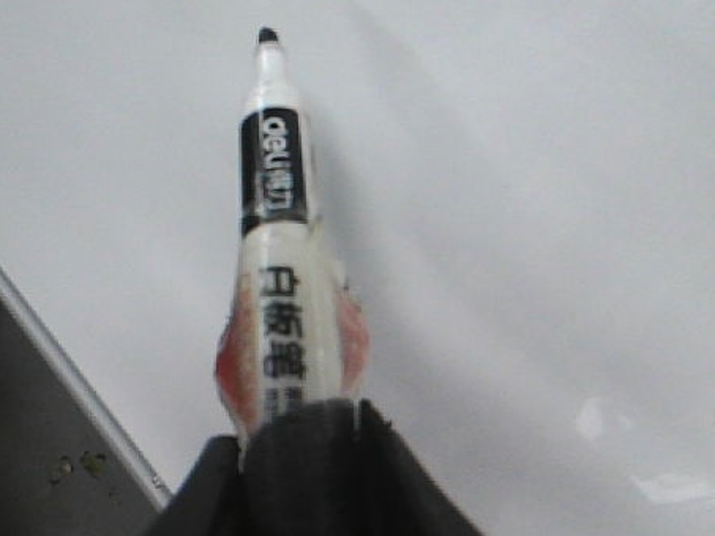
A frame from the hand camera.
Along the camera's viewing axis, the surface at (409, 355) is 9.0 inches out.
Depth comparison of the surface at (621, 63) and the surface at (605, 511): the farther is the surface at (605, 511).
With the surface at (395, 377) set to zero depth, the surface at (24, 95) sits at 3.4 inches.
From the viewpoint of this photo, the surface at (570, 311) is 7.6 inches away.
The distance between the lens and the surface at (690, 407) is 7.1 inches.
In the real scene, the surface at (395, 377) and the surface at (409, 355) are separated by 0.4 inches, point to point.
